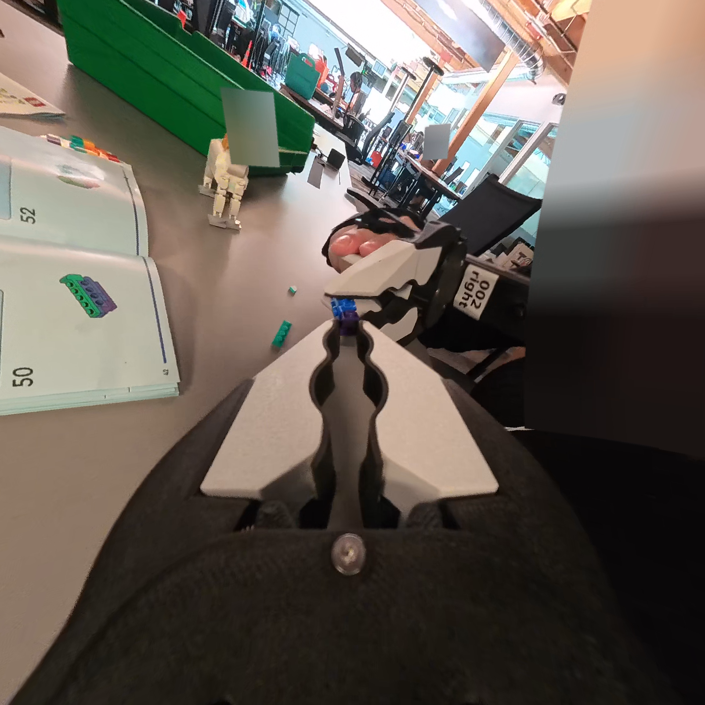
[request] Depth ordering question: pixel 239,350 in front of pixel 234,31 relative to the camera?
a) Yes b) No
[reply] a)
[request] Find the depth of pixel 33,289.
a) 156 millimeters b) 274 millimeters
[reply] a)
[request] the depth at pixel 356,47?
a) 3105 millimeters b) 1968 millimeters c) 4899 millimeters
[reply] c)
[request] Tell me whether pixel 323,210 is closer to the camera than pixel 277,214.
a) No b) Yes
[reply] a)
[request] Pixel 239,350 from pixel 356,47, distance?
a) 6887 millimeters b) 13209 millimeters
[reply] a)
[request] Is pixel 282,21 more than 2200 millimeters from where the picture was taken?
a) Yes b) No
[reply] a)
